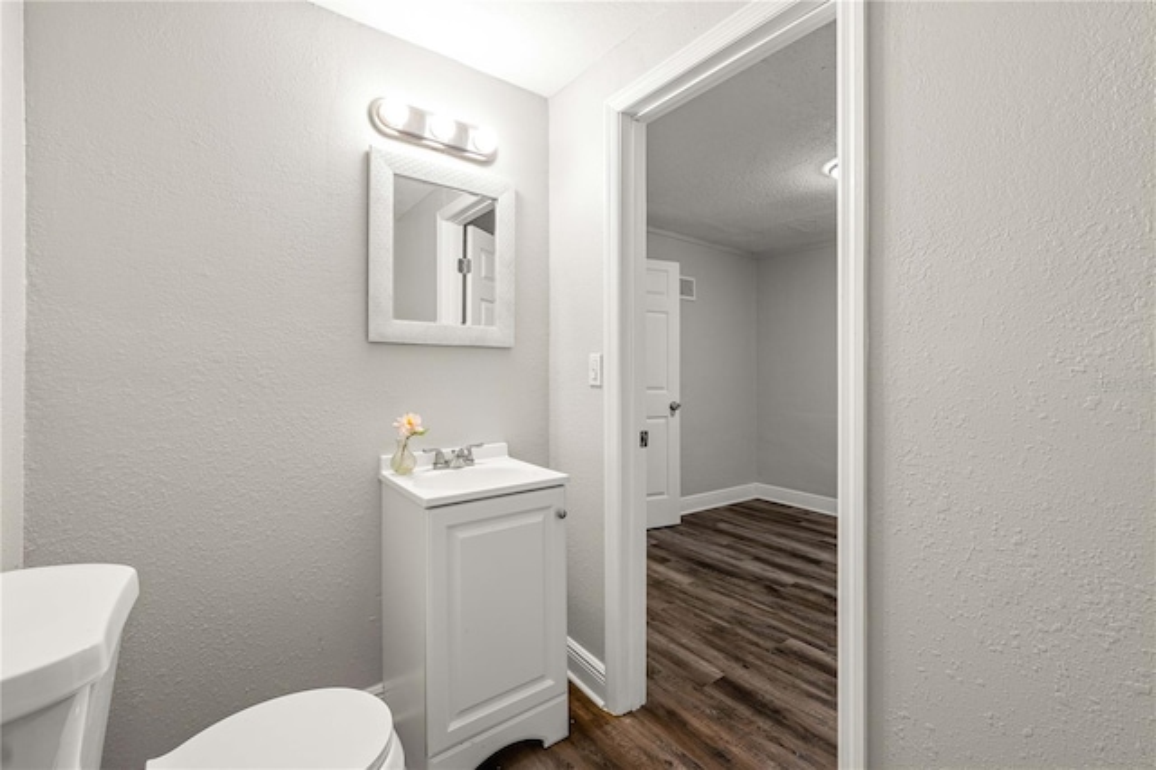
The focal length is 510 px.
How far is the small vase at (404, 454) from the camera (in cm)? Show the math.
Edges: (403, 437), (403, 475)
Physical size ≈ 12.7 cm
Size in pixels = 475 − 437 = 38 px
Distance from the camera = focal length × physical size / size in pixels = 510 × 12.7 / 38 = 170.4 cm
